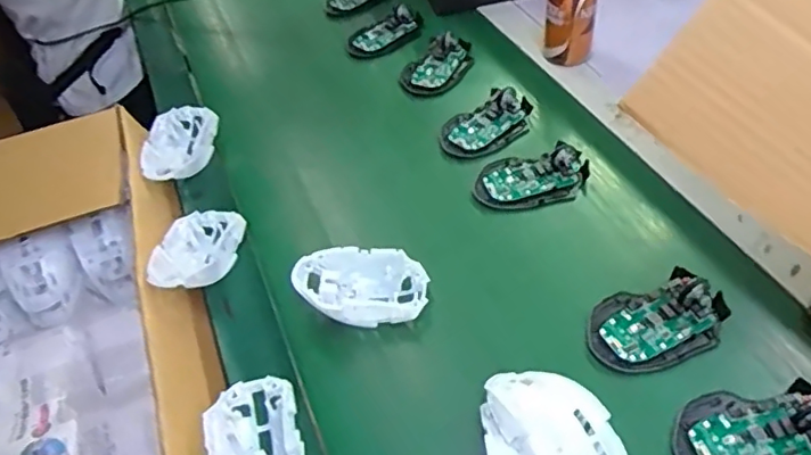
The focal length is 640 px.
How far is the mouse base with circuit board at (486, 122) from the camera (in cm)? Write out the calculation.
Endpoints: (447, 154), (526, 97)
Actual size: about 10.8 cm
Size in the image = sqrt((526 - 447)^2 + (154 - 97)^2) = 97 px
Distance = focal length * actual size / size in the image = 640 * 10.8 / 97 = 71.3 cm
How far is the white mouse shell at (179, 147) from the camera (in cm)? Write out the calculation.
Endpoints: (141, 148), (214, 148)
Actual size: about 8.2 cm
Size in the image = 214 - 141 = 73 px
Distance = focal length * actual size / size in the image = 640 * 8.2 / 73 = 71.9 cm
